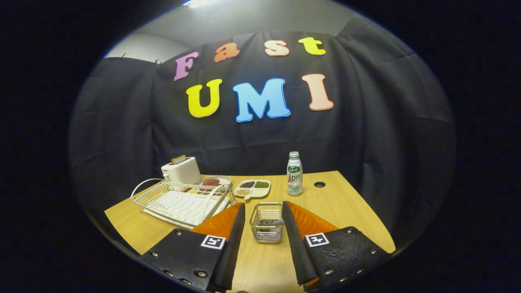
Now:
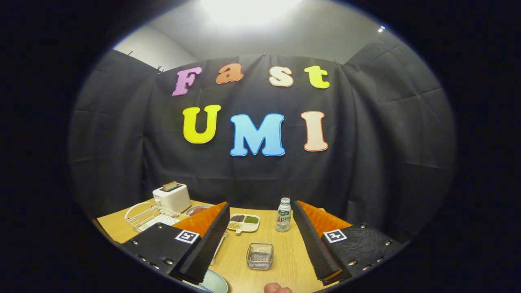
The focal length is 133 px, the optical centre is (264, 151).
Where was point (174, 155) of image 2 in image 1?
[182, 132]
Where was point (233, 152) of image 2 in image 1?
[238, 118]
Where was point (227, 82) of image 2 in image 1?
[225, 59]
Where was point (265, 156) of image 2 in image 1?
[271, 118]
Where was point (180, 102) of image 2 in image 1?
[182, 84]
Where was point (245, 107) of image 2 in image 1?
[245, 77]
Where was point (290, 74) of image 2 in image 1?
[284, 45]
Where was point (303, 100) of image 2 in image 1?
[301, 65]
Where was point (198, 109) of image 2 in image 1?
[200, 86]
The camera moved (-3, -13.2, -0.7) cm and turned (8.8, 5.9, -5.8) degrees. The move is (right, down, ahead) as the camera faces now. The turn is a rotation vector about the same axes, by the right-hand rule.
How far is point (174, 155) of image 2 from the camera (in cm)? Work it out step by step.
In image 1: (182, 132)
Lens distortion: too large to triangulate
Depth ≈ 81.6 cm
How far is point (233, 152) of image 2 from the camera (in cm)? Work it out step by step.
In image 1: (238, 118)
Lens distortion: too large to triangulate
Depth ≈ 83.6 cm
